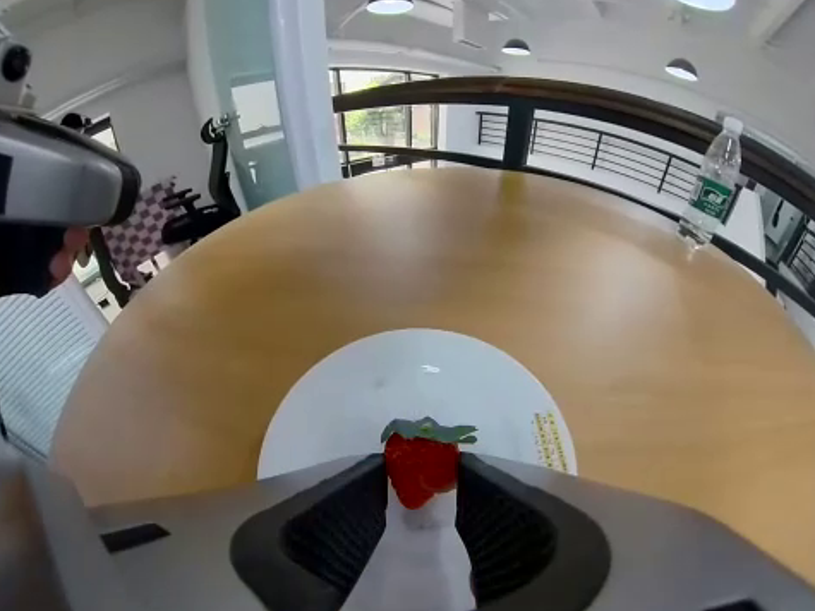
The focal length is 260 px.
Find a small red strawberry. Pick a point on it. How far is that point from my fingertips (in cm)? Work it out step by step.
Where the fingertips would meet: pixel (409, 447), depth ≈ 10.7 cm
Small red strawberry: pixel (424, 464), depth ≈ 8.2 cm
Ahead = object depth − fingertip depth = 8.2 − 10.7 = -2.5 cm
Right of the fingertips ≈ 0.7 cm
Down from the fingertips ≈ -0.6 cm
Total distance = √(ahead² + right² + down²) = √((-2.5)² + 0.7² + (-0.6)²) = 2.7 cm
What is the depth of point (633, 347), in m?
0.163
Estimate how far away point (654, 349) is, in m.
0.161
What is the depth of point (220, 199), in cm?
149.2
